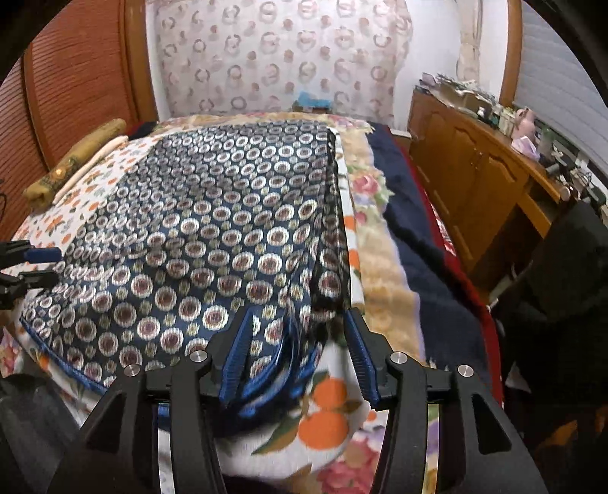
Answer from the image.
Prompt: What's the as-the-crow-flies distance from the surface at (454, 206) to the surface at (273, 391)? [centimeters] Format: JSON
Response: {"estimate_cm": 150.4}

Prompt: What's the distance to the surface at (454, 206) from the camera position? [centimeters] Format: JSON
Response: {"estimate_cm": 118.8}

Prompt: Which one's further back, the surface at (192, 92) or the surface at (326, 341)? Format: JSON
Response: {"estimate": "surface at (192, 92)"}

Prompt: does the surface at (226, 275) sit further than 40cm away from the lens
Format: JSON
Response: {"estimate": false}

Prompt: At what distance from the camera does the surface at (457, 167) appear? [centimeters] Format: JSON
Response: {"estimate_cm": 110.5}

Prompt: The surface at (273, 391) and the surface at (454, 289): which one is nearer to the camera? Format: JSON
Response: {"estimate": "surface at (273, 391)"}

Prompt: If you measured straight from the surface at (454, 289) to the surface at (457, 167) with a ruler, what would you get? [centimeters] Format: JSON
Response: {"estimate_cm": 109.3}

